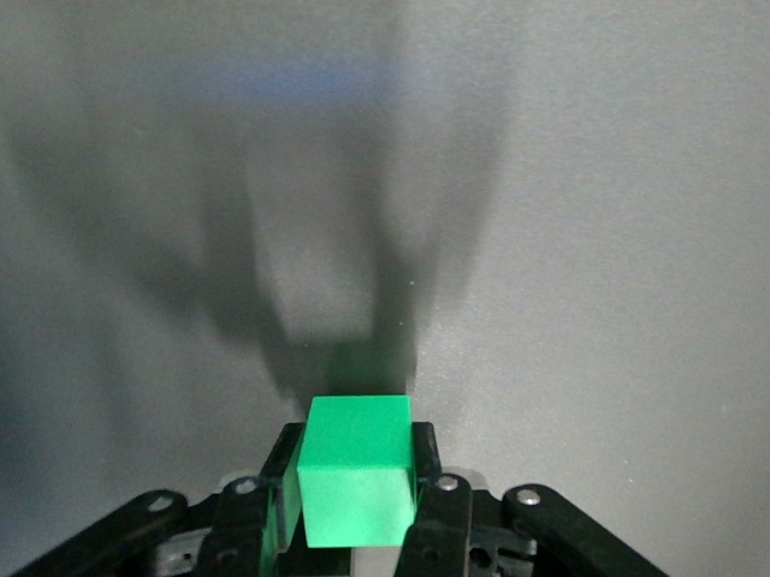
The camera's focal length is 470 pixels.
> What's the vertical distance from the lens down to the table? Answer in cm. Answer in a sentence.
The camera is 14 cm above the table.
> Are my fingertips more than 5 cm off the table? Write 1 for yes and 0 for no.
0
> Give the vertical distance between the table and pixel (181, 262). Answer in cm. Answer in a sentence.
Pixel (181, 262) is 0 cm above the table.
